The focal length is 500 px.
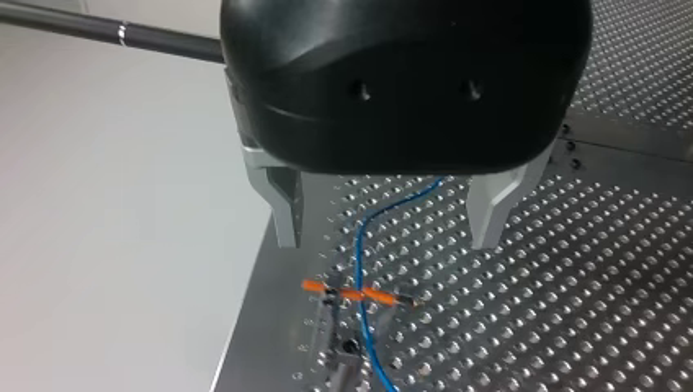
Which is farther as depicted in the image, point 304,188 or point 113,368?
point 304,188

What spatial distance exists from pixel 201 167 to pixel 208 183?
2.3 cm

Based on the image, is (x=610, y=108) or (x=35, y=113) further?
(x=610, y=108)

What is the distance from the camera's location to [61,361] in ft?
1.030

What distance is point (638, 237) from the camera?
1.491 ft

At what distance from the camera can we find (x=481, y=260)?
0.410m

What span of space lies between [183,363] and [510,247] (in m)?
0.273

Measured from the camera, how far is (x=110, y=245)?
380 millimetres

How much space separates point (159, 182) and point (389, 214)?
0.203 meters

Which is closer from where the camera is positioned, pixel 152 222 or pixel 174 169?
pixel 152 222

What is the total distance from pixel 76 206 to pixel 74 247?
0.044 m

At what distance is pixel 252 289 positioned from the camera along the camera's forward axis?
36.3cm

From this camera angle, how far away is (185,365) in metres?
0.322

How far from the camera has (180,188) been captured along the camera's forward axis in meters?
0.432

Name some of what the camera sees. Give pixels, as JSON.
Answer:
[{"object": "small orange clip", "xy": [352, 294]}]

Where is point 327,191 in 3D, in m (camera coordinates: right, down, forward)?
(-0.022, -0.017, 0.442)

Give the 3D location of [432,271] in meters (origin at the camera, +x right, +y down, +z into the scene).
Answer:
(0.064, 0.048, 0.395)

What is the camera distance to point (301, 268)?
38.1 centimetres
